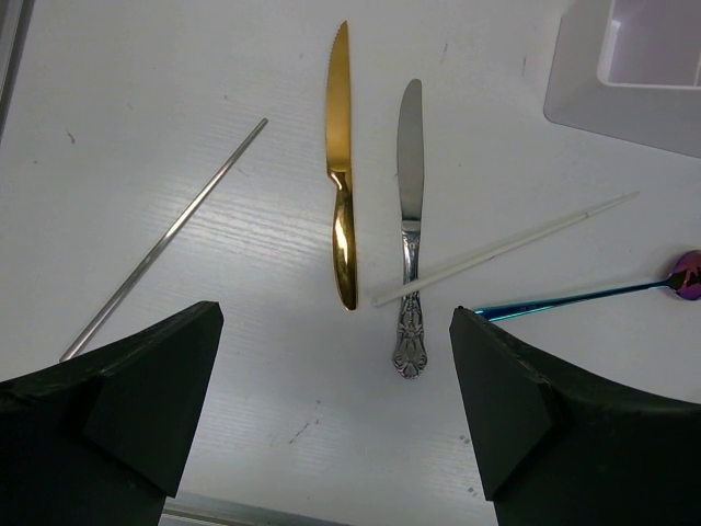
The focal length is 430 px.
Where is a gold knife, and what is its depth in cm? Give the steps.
Position in the image: (340, 170)
Endpoints: (335, 38), (345, 307)
Size in the image = sqrt((345 - 335)^2 + (307 - 38)^2) = 269 px
Actual size: about 20.4 cm
Distance from the camera = focal length * actual size / size in the image = 430 * 20.4 / 269 = 32.6 cm
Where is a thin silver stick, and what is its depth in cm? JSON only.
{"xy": [217, 178], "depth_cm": 32.1}
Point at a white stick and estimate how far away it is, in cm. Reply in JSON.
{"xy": [487, 252], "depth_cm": 33.4}
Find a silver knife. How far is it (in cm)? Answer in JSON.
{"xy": [410, 358], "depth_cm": 32.9}
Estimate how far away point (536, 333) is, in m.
0.34
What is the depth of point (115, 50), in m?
0.32
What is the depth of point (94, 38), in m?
0.32
